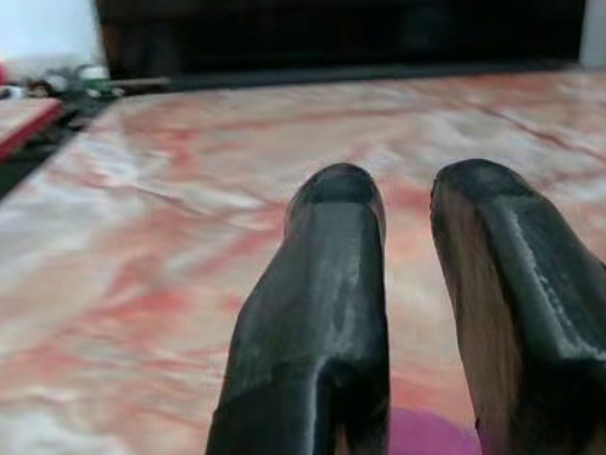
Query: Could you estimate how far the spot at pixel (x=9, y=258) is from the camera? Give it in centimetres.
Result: 46.5
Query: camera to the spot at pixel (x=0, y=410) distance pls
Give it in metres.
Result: 0.324
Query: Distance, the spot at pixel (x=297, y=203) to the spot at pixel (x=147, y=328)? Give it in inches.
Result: 12.2
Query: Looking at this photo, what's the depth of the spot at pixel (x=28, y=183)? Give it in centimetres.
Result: 59.8
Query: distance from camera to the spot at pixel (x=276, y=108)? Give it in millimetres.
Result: 786
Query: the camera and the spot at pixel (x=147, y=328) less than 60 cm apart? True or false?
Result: true
